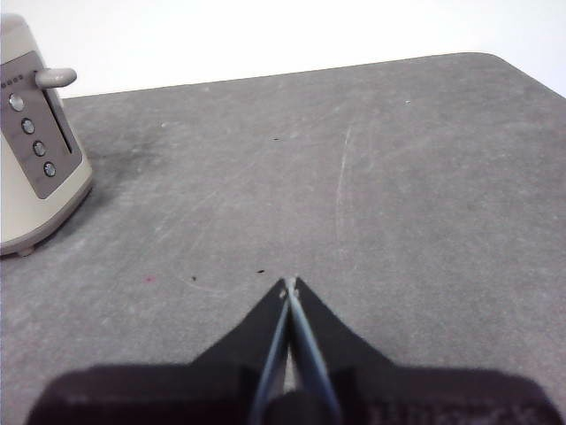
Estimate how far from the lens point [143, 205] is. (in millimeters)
407 mm.
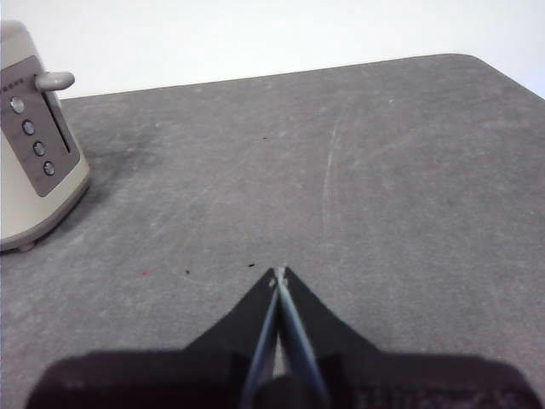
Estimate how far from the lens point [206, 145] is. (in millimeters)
510 mm.
